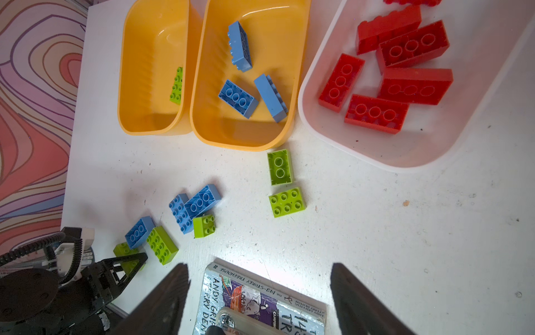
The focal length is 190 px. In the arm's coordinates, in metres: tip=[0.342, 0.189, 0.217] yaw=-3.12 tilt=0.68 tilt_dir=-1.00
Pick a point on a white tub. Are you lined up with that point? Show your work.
White tub: pixel (434, 139)
Spot straight below the gripper: (307, 215)
Gap right in the image ≈ 0.152 m
Gap up in the image ≈ 0.093 m
Image right, in the arm's axes = (cos(yaw), sin(yaw)) = (cos(-3.12), sin(-3.12)) = (-1.000, -0.022)
Image up, in the arm's axes = (-sin(yaw), cos(yaw)) = (0.022, -1.000)
Move = gap right × image right + gap up × image up = 0.152 × (-1.000, -0.022) + 0.093 × (0.022, -1.000) = (-0.150, -0.096) m
Goal = tip + move = (0.342, 0.189) + (-0.150, -0.096) = (0.192, 0.093) m
Length of the move = √((-0.150)² + (-0.096)²) = 0.178 m
Lined up (within 0.02 m)? 0.178 ≥ 0.02, so no
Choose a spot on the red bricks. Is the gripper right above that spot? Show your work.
Red bricks: pixel (411, 86)
Spot straight below the gripper: (307, 215)
Gap right in the image ≈ 0.126 m
Gap up in the image ≈ 0.148 m
Image right, in the arm's axes = (cos(yaw), sin(yaw)) = (cos(-3.12), sin(-3.12)) = (-1.000, -0.022)
Image up, in the arm's axes = (-sin(yaw), cos(yaw)) = (0.022, -1.000)
Move = gap right × image right + gap up × image up = 0.126 × (-1.000, -0.022) + 0.148 × (0.022, -1.000) = (-0.123, -0.151) m
Goal = tip + move = (0.342, 0.189) + (-0.123, -0.151) = (0.219, 0.038) m
Length of the move = √((-0.123)² + (-0.151)²) = 0.195 m
Lined up (within 0.02 m)? 0.195 ≥ 0.02, so no
